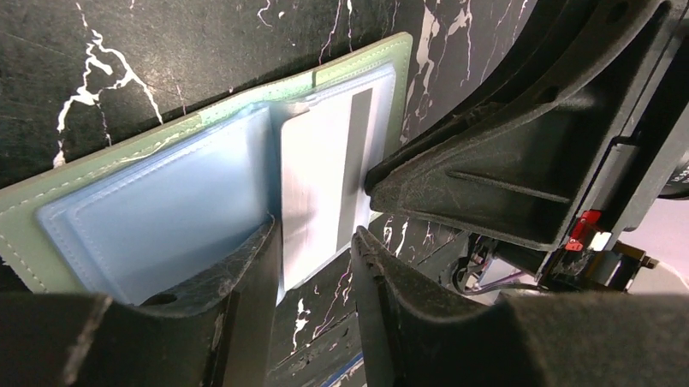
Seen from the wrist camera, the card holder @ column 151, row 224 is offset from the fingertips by 5.0 cm left.
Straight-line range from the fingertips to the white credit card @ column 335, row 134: 3.9 cm.
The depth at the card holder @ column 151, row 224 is 11.4 cm.
